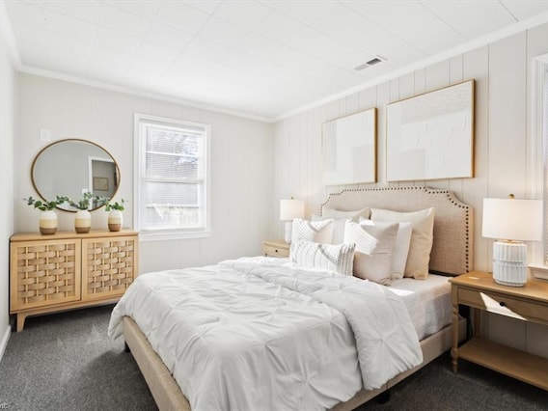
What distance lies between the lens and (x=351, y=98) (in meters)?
3.60

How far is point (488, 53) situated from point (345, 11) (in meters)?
1.26

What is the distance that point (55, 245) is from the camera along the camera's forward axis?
118 inches

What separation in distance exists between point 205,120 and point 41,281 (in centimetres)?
266

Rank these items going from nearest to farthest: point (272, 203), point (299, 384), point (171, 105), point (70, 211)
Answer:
point (299, 384)
point (70, 211)
point (171, 105)
point (272, 203)

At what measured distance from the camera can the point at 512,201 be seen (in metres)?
2.01

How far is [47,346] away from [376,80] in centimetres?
395

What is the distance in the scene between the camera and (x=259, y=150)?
191 inches

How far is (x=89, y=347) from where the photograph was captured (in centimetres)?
261

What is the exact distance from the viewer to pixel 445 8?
210cm

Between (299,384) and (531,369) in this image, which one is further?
(531,369)

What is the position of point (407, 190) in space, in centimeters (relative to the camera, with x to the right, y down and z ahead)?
(130, -15, 296)

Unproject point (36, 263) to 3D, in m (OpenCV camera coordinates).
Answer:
(-2.18, 0.54, 2.91)

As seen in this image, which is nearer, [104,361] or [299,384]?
[299,384]

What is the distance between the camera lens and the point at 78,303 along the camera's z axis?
3120mm

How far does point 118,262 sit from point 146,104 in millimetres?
1957

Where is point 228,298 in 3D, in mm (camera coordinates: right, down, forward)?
(-277, 570, 1901)

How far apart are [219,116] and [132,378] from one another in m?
3.40

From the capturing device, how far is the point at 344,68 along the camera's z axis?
122 inches

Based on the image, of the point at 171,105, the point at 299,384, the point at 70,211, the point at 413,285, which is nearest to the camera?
the point at 299,384

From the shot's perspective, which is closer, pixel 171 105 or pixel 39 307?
pixel 39 307

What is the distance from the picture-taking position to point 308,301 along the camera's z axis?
180 centimetres

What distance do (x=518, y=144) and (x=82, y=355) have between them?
3.73 m
